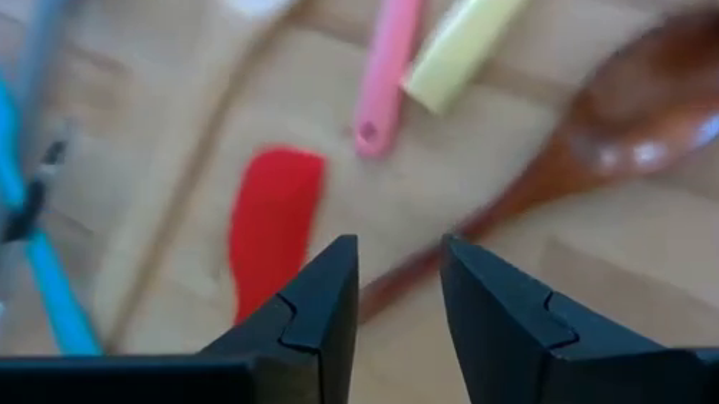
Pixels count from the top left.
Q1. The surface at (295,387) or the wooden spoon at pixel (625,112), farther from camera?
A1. wooden spoon at pixel (625,112)

